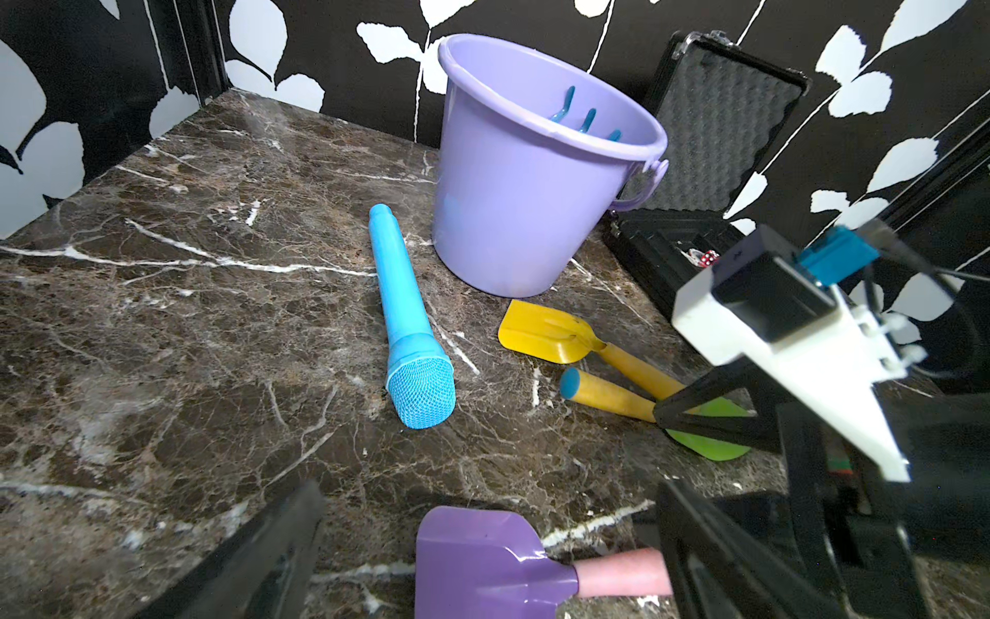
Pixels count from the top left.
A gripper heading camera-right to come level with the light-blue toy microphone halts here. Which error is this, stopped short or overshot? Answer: Overshot.
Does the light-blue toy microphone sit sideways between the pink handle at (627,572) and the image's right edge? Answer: No.
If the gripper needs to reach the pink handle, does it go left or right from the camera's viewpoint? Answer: Right.
